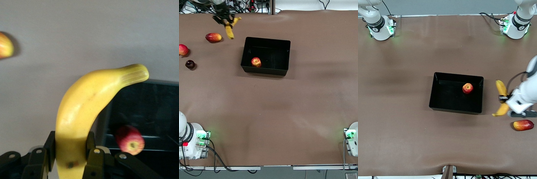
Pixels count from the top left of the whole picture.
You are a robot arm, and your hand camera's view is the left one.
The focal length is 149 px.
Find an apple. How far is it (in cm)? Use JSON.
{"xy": [129, 139], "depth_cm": 36.3}
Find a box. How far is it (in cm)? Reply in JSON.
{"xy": [163, 96], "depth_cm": 41.3}
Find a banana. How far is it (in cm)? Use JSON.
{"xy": [87, 114], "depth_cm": 13.0}
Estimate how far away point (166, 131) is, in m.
0.444
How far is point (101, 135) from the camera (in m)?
0.350
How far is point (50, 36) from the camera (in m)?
0.348
